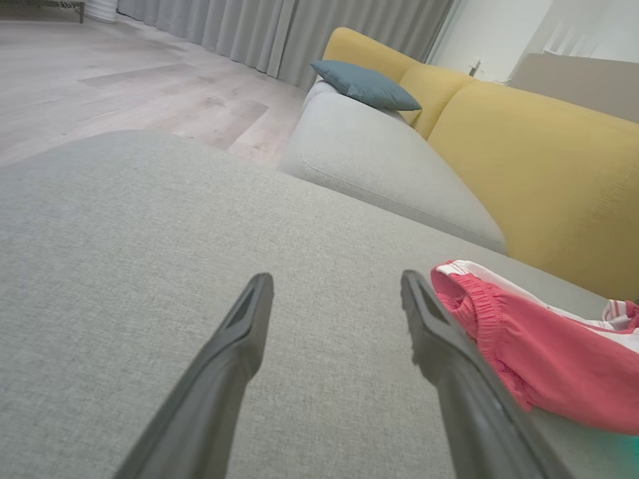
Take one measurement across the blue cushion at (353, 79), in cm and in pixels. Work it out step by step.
True span ≈ 65.7 cm
Endpoints: (311, 62), (421, 108)
Apparent span = √((421 - 311)² + (108 - 62)²) = 119 px
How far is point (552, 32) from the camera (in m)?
1.568
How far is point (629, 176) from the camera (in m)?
0.613
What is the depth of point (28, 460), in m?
0.134
